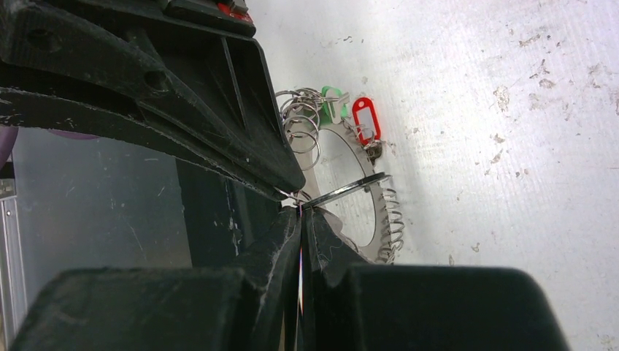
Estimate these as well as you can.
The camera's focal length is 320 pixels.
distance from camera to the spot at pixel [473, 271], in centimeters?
3.4 centimeters.
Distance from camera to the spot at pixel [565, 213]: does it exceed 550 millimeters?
No.
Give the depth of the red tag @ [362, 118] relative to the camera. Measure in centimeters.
31.4 centimeters.
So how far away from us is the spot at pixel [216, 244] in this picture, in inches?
14.9 inches.
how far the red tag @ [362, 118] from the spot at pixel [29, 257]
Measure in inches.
24.0 inches.
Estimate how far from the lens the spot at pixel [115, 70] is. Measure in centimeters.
10.8 centimeters.
